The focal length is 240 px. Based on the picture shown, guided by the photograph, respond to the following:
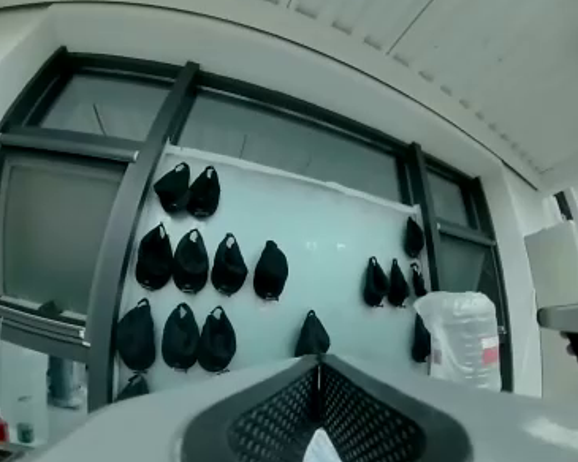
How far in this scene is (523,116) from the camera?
147.6cm

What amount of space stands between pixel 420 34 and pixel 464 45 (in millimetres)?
339

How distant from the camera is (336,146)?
165.2 cm

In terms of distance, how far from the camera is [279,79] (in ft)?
4.494

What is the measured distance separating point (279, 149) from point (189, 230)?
2.492 feet

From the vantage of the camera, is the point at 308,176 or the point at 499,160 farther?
the point at 499,160

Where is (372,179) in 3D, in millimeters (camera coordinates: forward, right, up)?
(1663, 609, 383)

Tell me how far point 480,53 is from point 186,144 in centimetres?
206.5

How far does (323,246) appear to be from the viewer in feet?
4.102

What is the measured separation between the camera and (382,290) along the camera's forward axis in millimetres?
1195

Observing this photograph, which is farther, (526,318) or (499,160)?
(499,160)

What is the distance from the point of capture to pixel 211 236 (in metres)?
1.090

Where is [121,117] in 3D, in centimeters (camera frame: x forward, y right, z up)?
(121.6, -100.1, 66.2)

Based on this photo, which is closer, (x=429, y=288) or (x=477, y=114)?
(x=429, y=288)

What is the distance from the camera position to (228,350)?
0.880m

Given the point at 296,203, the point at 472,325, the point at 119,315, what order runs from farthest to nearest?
the point at 296,203
the point at 119,315
the point at 472,325

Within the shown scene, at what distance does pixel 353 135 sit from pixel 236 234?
1180 millimetres

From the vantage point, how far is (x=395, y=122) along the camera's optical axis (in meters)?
1.583

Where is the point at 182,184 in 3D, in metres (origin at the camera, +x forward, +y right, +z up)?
(1.051, -0.482, 0.211)

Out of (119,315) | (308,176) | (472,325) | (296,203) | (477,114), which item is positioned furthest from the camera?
(477,114)

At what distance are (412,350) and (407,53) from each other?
1959 millimetres

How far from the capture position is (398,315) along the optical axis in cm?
124.6

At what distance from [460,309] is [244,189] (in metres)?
1.104
